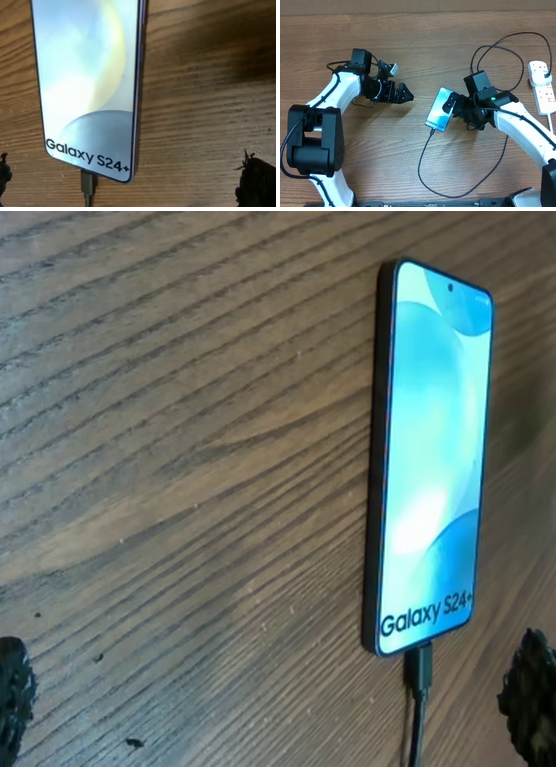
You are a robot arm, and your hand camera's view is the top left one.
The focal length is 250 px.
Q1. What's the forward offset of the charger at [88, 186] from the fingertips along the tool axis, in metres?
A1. 0.068 metres

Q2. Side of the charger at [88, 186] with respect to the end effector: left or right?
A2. left

